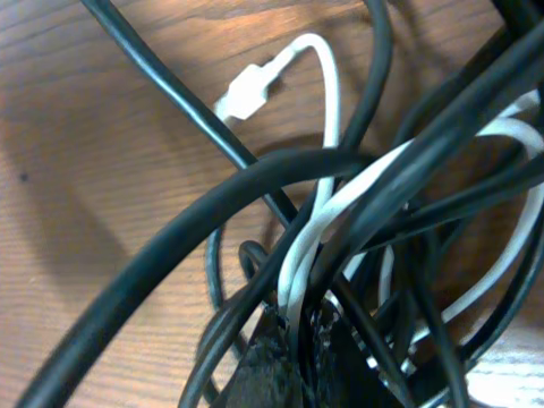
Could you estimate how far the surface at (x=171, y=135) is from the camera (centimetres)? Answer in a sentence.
The z-distance from the camera to the surface at (x=171, y=135) is 15.8 centimetres.
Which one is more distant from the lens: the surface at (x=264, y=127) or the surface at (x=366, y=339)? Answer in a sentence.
Of the surface at (x=264, y=127) and the surface at (x=366, y=339), the camera is farther from the surface at (x=264, y=127).
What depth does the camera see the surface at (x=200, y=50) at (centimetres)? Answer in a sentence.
Looking through the camera, the surface at (x=200, y=50) is about 15.0 centimetres away.
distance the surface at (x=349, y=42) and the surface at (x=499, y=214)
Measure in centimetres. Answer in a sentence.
In the real scene, the surface at (x=349, y=42) and the surface at (x=499, y=214) are separated by 7.1 centimetres, point to point.
